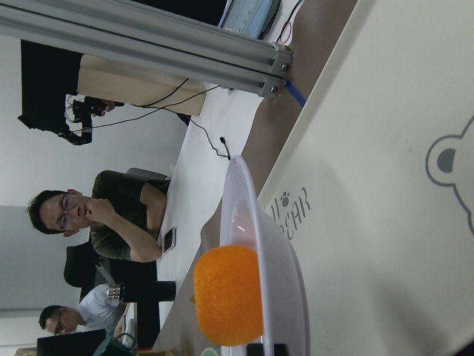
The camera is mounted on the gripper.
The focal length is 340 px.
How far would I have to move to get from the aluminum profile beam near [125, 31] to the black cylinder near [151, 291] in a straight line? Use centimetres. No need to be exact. 96
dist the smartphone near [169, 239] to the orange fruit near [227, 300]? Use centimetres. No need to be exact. 123
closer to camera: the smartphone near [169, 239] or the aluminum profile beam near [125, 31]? aluminum profile beam
